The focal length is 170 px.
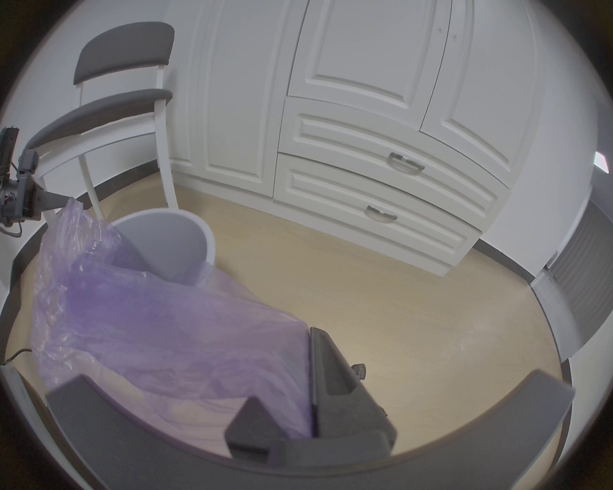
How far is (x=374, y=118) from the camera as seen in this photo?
0.368 m

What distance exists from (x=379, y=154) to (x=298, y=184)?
28.2 cm

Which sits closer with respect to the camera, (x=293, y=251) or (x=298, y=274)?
(x=298, y=274)

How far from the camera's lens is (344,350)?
33.2 centimetres

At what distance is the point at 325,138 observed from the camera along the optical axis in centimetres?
44.2

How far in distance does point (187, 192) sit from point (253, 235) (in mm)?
514

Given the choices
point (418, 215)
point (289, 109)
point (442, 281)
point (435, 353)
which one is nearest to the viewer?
point (435, 353)

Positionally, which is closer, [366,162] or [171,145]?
[366,162]

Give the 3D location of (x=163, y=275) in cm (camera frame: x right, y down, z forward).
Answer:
(-28.5, 6.0, 26.2)

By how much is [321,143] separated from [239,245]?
413mm

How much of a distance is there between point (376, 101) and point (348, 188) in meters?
0.275

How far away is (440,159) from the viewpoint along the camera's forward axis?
1.192ft

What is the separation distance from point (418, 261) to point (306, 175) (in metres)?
0.544

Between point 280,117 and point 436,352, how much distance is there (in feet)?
2.771

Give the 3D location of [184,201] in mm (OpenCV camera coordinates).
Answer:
(-573, -206, 649)

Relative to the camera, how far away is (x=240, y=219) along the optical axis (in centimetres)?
62.7

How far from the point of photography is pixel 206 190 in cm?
72.2

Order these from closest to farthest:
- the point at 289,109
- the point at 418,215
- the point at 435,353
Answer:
the point at 435,353, the point at 289,109, the point at 418,215

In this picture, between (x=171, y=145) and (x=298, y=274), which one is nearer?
(x=298, y=274)

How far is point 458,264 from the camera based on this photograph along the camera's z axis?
2.320 ft

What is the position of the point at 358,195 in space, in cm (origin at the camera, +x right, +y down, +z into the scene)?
(17.2, -16.7, 52.2)

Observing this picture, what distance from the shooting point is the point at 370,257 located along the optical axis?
604 millimetres

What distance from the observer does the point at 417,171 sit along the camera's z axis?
0.408 meters
